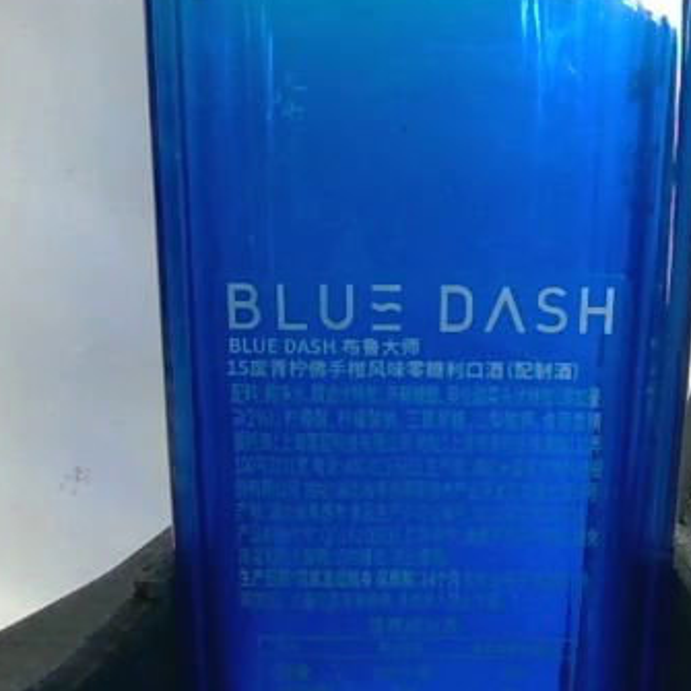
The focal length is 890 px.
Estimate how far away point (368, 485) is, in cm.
10.2
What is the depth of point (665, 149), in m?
0.096
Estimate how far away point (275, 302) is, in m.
0.097
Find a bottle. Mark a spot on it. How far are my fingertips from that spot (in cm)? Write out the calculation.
Where the fingertips would meet: at (425, 515), depth ≈ 14.9 cm
Bottle: at (432, 64), depth ≈ 9.2 cm
Forward = object depth - fingertip depth = 9.2 - 14.9 = -5.7 cm
Right of the fingertips ≈ 0.1 cm
Down from the fingertips ≈ -5.4 cm
Total distance = √(forward² + right² + down²) = √((-5.7)² + 0.1² + (-5.4)²) = 7.9 cm
